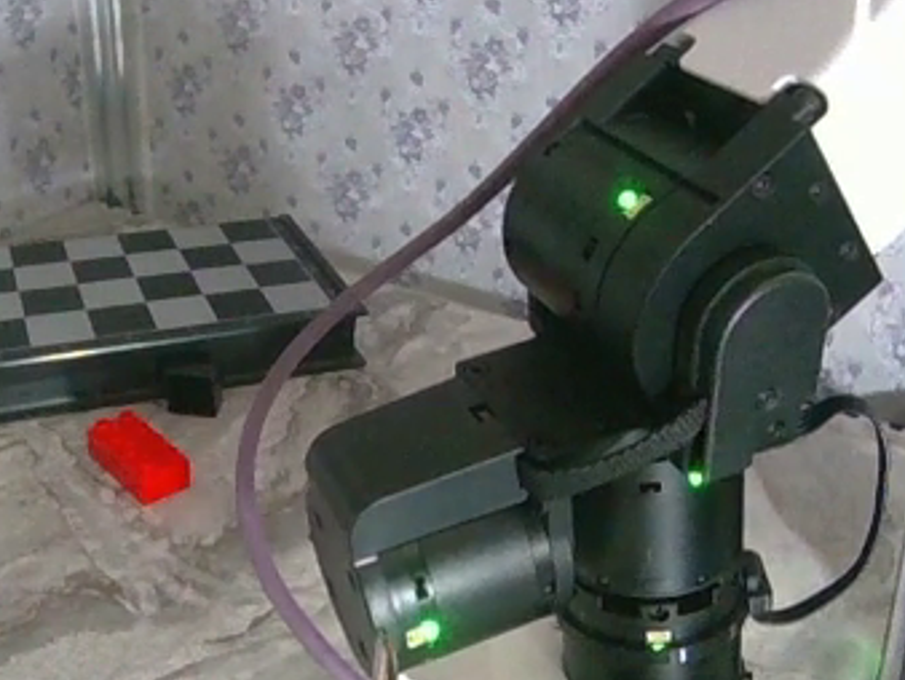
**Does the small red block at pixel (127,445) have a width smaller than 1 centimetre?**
No

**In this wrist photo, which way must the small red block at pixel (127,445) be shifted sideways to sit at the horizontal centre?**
Right

